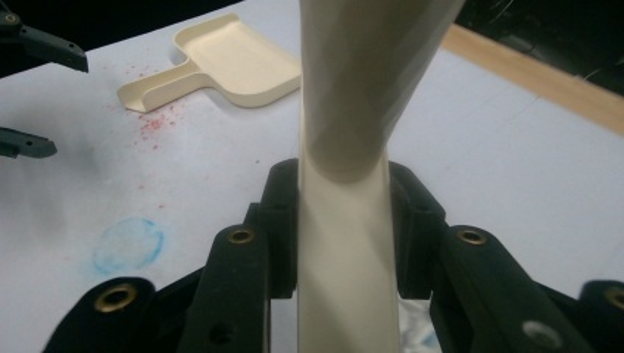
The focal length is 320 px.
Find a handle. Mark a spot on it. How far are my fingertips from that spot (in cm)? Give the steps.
Where the fingertips would meet: pixel (336, 194), depth ~ 11.2 cm
Handle: pixel (159, 88), depth ~ 31.3 cm
Forward = object depth - fingertip depth = 31.3 - 11.2 = 20.1 cm
Right of the fingertips ~ -15.8 cm
Down from the fingertips ~ -9.2 cm
Total distance = sqrt(forward**2 + right**2 + down**2) = sqrt(20.1**2 + (-15.8)**2 + (-9.2)**2) = 27.2 cm
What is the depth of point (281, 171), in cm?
10.1
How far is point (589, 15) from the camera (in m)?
1.35
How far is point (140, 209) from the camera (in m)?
0.25
